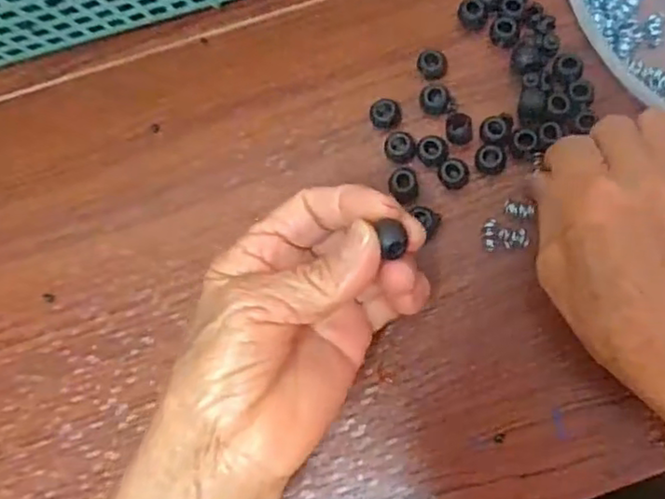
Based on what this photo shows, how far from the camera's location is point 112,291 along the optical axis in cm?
34.3

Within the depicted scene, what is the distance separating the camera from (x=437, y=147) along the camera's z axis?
31.3 centimetres

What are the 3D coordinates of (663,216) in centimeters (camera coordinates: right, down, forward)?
(12.6, -1.2, 22.3)

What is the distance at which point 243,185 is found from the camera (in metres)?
0.345

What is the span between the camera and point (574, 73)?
12.13 inches

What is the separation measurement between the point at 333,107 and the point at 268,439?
17.5 centimetres

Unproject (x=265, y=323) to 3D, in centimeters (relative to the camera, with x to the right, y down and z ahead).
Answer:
(-2.2, 2.6, 23.8)

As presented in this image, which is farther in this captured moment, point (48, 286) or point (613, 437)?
point (48, 286)

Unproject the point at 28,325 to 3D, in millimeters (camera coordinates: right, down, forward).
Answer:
(-142, 36, 346)

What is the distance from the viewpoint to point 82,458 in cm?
33.2

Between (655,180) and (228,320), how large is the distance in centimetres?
16.7

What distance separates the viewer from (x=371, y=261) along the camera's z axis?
0.244 m

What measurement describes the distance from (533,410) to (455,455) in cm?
4.2

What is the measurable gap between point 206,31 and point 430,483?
0.857 feet

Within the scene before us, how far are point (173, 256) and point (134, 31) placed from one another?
0.412ft

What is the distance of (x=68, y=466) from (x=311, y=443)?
0.451 feet

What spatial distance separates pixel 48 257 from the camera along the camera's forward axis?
0.350 meters

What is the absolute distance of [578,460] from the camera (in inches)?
11.03

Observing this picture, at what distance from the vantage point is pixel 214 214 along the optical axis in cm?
34.5

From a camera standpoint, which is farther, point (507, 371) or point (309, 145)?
point (309, 145)

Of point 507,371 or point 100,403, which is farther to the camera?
point 100,403
